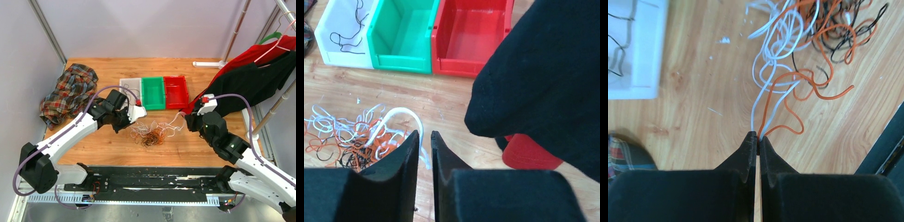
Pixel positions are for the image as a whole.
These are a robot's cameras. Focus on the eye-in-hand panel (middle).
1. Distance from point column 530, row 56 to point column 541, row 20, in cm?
about 1.3 centimetres
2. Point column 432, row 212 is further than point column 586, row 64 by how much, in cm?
about 23.5 centimetres
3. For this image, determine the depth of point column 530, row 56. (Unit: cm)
about 7.7 centimetres
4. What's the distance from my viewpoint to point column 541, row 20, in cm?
about 6.9 centimetres
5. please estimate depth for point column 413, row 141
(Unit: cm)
about 11.7 centimetres
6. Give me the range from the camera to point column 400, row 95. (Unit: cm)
about 38.2 centimetres
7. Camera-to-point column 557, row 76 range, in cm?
about 7.9 centimetres
